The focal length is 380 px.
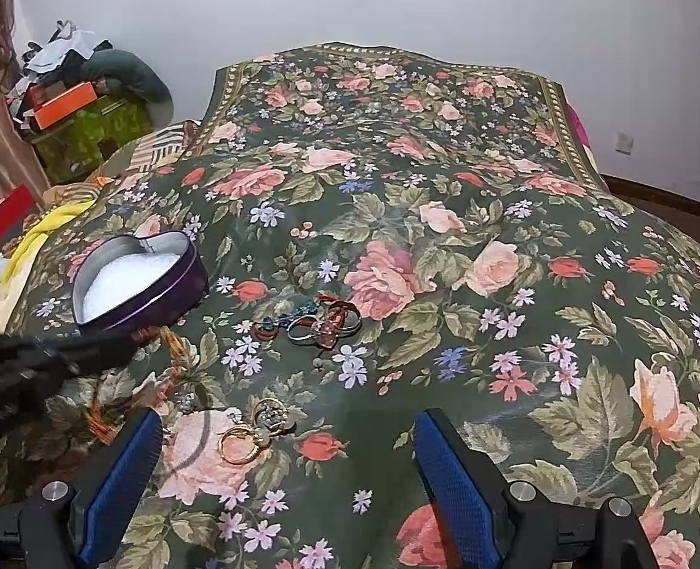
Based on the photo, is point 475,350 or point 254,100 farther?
point 254,100

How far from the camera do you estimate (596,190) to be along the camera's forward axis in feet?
0.857

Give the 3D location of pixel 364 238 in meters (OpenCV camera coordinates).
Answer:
(0.010, -0.031, 0.253)

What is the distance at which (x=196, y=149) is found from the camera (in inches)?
22.95

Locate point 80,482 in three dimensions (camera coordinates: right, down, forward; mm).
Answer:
(-57, 43, 58)

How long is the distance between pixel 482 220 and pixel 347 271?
10.3 centimetres

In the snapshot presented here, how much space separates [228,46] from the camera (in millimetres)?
1342

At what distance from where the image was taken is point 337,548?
118 mm

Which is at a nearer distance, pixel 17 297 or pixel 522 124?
pixel 17 297

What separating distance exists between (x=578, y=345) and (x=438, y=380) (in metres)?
0.061

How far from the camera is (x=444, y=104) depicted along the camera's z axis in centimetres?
63.0

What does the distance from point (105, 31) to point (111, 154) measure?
838mm

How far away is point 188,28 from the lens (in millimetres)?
1274

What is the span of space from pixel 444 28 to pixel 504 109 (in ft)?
2.822

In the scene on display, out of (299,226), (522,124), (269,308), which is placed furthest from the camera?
(522,124)

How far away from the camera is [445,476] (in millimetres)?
89

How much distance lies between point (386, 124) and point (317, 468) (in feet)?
1.503

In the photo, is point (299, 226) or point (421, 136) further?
point (421, 136)

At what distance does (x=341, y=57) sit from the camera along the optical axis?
0.743 m

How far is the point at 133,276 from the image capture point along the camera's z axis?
233 millimetres

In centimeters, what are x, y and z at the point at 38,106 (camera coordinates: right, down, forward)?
(-129.3, -83.7, 108.2)

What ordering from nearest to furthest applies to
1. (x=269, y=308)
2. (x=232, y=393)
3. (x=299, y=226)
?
1. (x=232, y=393)
2. (x=269, y=308)
3. (x=299, y=226)

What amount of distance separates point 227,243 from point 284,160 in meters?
0.113
